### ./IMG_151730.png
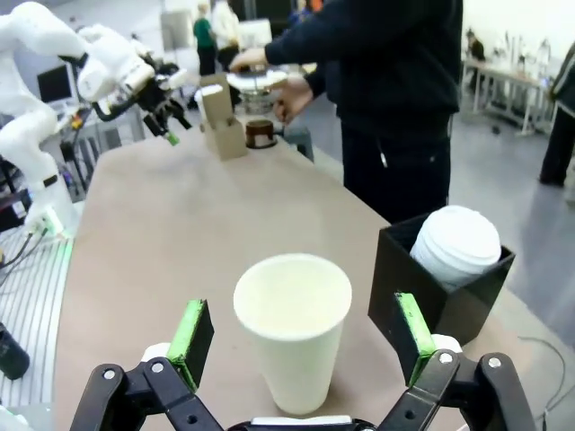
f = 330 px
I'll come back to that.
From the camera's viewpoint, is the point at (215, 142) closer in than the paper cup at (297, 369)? No.
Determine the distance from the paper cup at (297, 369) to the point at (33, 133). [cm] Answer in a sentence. Going straight from the paper cup at (297, 369) to the point at (33, 133) covers 95.6 cm.
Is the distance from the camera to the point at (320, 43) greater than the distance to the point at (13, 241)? No.
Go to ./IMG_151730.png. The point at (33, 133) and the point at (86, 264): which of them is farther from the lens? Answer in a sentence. Between the point at (33, 133) and the point at (86, 264), the greater distance from the camera belongs to the point at (33, 133).
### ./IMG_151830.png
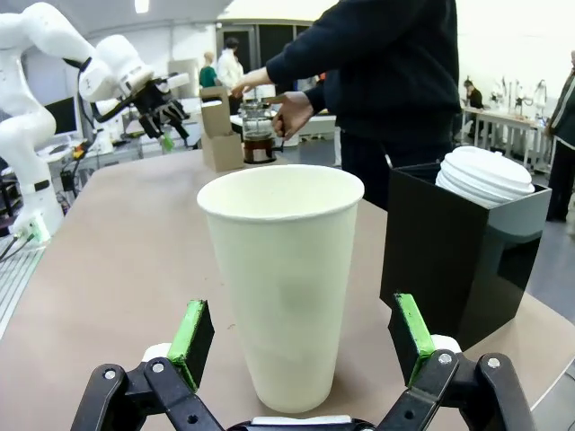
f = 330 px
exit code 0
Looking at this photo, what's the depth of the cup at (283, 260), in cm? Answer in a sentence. The distance between the lens and the cup at (283, 260) is 14.7 cm.
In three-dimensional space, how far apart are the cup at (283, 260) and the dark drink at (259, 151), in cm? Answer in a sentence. distance from the cup at (283, 260) to the dark drink at (259, 151) is roughly 80.2 cm
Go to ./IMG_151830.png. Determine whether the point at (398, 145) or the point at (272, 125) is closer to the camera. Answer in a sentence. Out of the point at (398, 145) and the point at (272, 125), closest to the camera is the point at (398, 145).
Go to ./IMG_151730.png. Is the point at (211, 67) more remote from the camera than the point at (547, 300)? Yes.
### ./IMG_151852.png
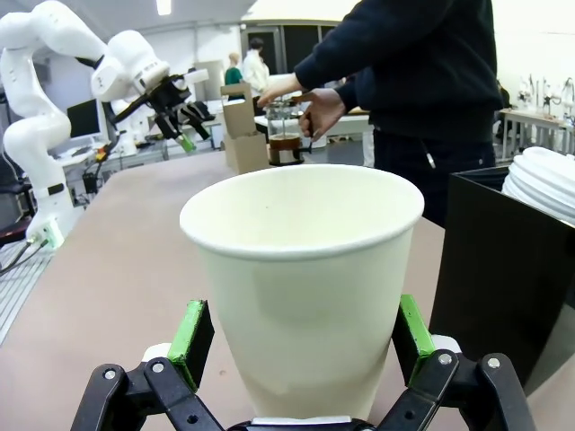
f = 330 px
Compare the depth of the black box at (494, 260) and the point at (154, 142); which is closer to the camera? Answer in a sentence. In the comparison between the black box at (494, 260) and the point at (154, 142), the closer to the camera is the black box at (494, 260).
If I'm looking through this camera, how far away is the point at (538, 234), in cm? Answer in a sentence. The distance from the camera to the point at (538, 234) comes out to 14.1 cm.
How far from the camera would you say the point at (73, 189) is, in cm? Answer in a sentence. The distance from the camera to the point at (73, 189) is 219.7 cm.
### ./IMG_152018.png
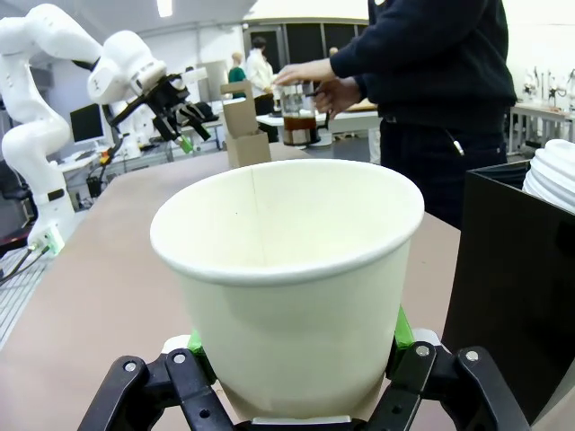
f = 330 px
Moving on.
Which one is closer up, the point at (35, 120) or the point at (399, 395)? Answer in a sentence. Between the point at (35, 120) and the point at (399, 395), the one closer to the camera is the point at (399, 395).
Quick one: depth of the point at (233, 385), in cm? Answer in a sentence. As far as I can tell, the point at (233, 385) is 9.8 cm from the camera.
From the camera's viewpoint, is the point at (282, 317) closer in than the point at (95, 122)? Yes.
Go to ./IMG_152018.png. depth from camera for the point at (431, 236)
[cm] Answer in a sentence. In camera coordinates, the point at (431, 236) has a depth of 39.8 cm.
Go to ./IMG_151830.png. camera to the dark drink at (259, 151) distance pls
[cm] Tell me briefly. The dark drink at (259, 151) sits 91.4 cm from the camera.
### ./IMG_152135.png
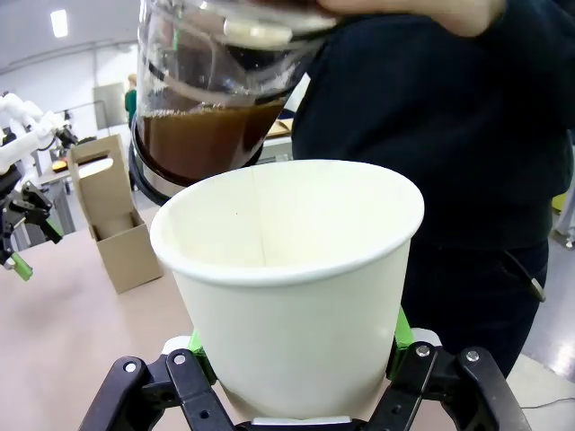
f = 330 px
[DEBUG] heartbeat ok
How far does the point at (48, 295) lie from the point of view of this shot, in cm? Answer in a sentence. In camera coordinates, the point at (48, 295) has a depth of 44.6 cm.
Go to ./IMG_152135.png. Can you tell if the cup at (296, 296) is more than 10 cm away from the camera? No.
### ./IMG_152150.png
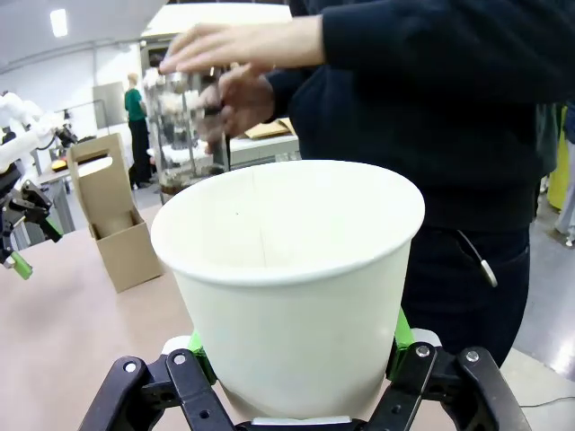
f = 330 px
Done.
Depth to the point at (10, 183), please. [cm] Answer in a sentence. The estimated depth of the point at (10, 183) from the camera is 31.9 cm.
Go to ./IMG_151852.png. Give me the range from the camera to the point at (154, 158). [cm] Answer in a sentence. The picture puts the point at (154, 158) at a depth of 220.4 cm.
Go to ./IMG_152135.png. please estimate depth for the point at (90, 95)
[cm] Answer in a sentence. Relative to the camera, the point at (90, 95) sits at a depth of 497.9 cm.
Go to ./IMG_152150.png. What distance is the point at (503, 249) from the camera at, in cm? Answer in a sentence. Along the camera's viewing axis, the point at (503, 249) is 28.1 cm out.
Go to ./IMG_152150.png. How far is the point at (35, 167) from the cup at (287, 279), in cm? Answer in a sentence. The cup at (287, 279) lies at a distance from the point at (35, 167) of about 315.6 cm.
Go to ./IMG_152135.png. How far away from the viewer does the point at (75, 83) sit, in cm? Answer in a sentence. The camera is separated from the point at (75, 83) by 473.3 cm.
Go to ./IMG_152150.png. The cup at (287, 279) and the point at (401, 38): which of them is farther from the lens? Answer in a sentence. Between the cup at (287, 279) and the point at (401, 38), the greater distance from the camera belongs to the point at (401, 38).
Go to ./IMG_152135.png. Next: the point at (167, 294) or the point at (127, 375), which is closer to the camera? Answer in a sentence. Of the point at (167, 294) and the point at (127, 375), the one in front from the camera's view is the point at (127, 375).
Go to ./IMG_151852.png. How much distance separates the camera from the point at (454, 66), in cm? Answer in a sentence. Seen from the camera, the point at (454, 66) lies at a depth of 49.3 cm.
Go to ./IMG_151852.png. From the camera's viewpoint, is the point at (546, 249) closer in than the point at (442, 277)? Yes.
